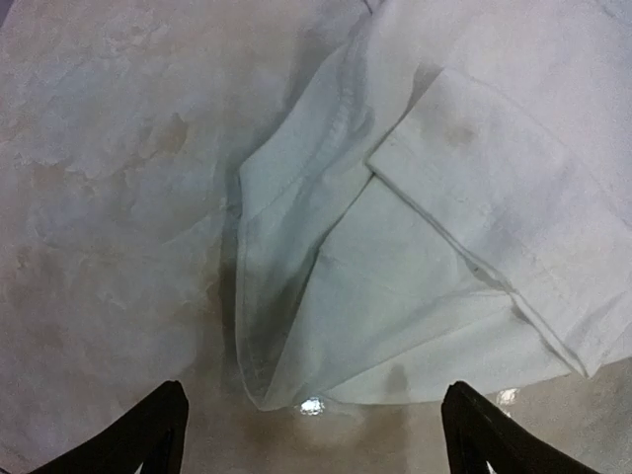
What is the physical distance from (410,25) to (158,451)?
0.707ft

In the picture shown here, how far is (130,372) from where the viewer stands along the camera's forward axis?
0.140m

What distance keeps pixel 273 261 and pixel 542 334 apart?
15.0 centimetres

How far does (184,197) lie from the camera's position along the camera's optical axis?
0.145 metres

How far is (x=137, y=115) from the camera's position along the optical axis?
0.478 feet

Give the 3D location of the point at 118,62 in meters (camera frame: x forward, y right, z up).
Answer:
(0.146, -0.107, 0.092)

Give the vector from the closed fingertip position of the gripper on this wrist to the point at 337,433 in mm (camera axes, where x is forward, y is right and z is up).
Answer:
(51, 11, -46)

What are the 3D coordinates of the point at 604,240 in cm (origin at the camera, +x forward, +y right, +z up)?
(14.9, 17.5, -0.5)

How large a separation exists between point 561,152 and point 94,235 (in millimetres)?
252

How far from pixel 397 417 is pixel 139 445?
4.88 inches

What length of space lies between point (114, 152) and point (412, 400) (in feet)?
0.629

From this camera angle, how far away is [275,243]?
14.6 cm

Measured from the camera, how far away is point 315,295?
0.476 ft

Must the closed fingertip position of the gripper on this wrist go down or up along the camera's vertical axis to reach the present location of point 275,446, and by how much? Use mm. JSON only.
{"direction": "down", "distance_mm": 54}

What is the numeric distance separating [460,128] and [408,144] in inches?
1.21

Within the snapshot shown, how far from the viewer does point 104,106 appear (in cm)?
14.5

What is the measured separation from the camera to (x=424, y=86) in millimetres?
152

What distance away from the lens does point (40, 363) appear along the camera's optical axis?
0.137 meters

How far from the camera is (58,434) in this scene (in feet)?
0.444

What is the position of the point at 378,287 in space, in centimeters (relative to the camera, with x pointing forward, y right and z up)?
(14.7, 2.9, -2.5)

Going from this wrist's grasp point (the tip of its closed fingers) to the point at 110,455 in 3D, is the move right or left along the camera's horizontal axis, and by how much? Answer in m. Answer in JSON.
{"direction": "left", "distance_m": 0.044}

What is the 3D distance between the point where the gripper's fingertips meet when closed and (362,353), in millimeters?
57
